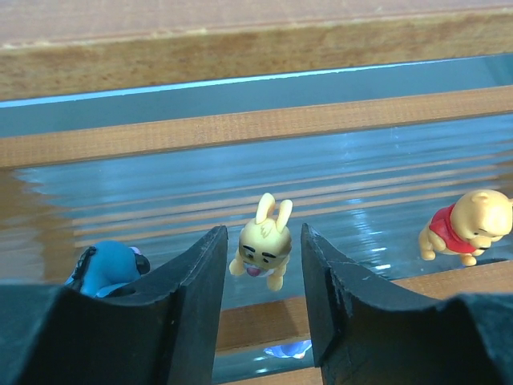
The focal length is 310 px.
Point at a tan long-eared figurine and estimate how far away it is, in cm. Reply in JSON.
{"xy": [262, 254], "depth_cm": 13.4}
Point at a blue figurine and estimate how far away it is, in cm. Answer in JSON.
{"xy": [109, 265], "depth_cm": 14.1}
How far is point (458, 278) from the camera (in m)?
0.168
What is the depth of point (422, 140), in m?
0.292
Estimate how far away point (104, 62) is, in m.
0.048
